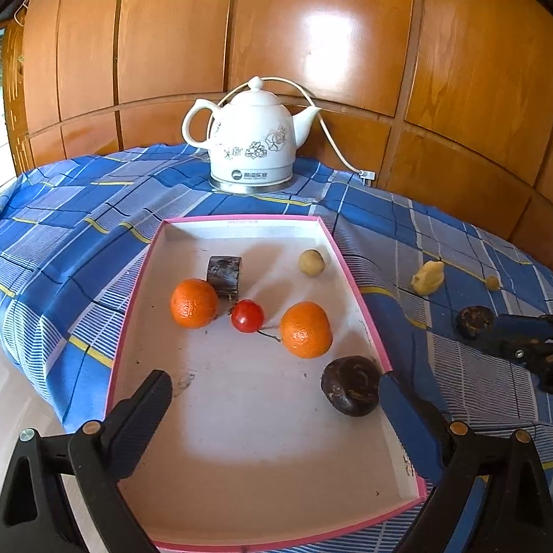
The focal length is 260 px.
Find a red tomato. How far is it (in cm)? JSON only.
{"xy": [247, 317], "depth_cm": 19.7}
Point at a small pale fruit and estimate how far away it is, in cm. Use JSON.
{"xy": [311, 263], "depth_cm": 25.3}
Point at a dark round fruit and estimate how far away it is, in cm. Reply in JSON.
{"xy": [349, 383], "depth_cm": 15.9}
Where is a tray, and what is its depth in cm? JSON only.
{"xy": [250, 461], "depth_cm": 14.1}
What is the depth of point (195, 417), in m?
0.158
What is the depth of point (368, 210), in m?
0.390
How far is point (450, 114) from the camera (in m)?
0.342
